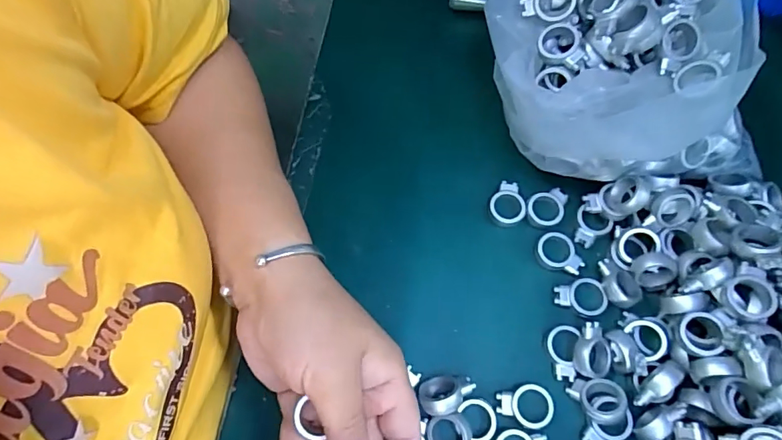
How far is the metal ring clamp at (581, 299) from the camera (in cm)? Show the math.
Opposite edges: (553, 299), (608, 299)
Physical size ~ 3.7 cm
Apparent size = 608 - 553 = 55 px
Focal length ~ 470 px
Distance from the camera = focal length * physical size / apparent size = 470 * 3.7 / 55 = 31.6 cm
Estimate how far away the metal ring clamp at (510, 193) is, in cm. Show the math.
Opposite edges: (505, 180), (505, 226)
Physical size ~ 3.3 cm
Apparent size = 226 - 180 = 46 px
Distance from the camera = focal length * physical size / apparent size = 470 * 3.3 / 46 = 33.7 cm
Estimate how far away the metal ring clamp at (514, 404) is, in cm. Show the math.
Opposite edges: (496, 409), (554, 409)
Physical size ~ 3.7 cm
Apparent size = 554 - 496 = 58 px
Distance from the camera = focal length * physical size / apparent size = 470 * 3.7 / 58 = 30.0 cm
